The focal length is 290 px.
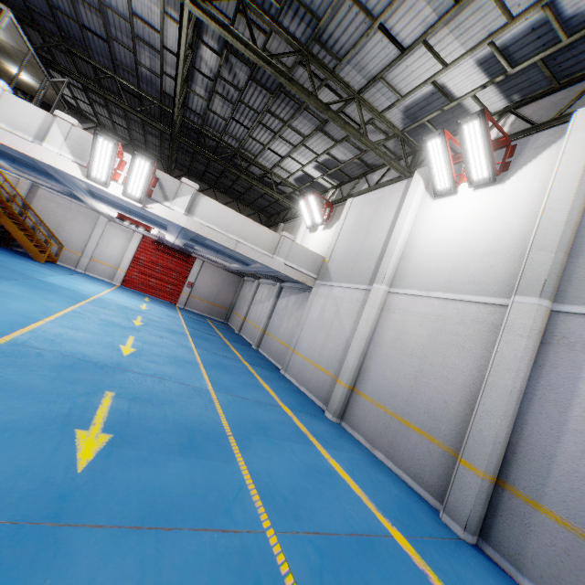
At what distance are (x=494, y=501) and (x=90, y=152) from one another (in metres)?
12.2

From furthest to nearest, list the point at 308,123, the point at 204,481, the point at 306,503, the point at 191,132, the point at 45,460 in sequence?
the point at 191,132 → the point at 308,123 → the point at 306,503 → the point at 204,481 → the point at 45,460

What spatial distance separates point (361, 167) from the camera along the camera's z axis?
12289mm

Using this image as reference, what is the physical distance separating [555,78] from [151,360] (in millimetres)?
11189

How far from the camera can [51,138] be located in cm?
853

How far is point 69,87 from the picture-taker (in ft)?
50.1

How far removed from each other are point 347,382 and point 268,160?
11601 millimetres

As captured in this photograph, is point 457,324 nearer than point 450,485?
No

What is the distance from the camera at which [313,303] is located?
475 inches

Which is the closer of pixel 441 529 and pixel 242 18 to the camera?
pixel 441 529

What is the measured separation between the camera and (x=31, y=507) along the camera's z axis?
2430 millimetres

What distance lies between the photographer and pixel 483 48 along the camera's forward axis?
634cm

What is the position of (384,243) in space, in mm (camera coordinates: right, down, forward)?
(2993, -1594, 9531)

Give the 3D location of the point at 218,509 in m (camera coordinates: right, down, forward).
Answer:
(-0.81, 2.40, 3.23)

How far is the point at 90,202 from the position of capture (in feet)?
44.9

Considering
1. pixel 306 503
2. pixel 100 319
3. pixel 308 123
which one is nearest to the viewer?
pixel 306 503

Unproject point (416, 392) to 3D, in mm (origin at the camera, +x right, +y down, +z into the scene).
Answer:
(2774, 2242, 6551)

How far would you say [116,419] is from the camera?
4.17 meters

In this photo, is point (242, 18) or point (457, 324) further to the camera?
point (242, 18)

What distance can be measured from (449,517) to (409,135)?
33.1 ft

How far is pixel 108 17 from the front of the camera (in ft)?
31.6

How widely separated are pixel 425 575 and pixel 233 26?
1208 cm

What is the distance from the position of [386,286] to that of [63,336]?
8141mm
